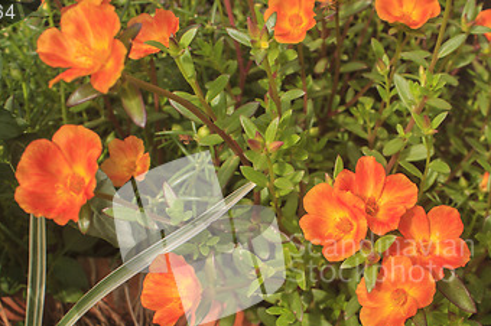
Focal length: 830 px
Judging by the image, how wide do you think the plant stem located at (194, 111) is? Tell me briefly. -> It's about 3 millimetres across.
Tell me how long the orange petal located at (393, 204) is, end to end. Tell me briefly. -> About 25 millimetres.
narrower than 20 millimetres, the orange flower located at (58, 173)? Write 1 for yes and 0 for no. -> 0
Tell me the distance between the camera and the orange flower located at (58, 173). Tell me briefly. -> Maybe 331 millimetres.
Find the distance between the orange petal located at (393, 204) and the orange flower located at (58, 173). Tell me briefly. -> Estimated: 133 millimetres.
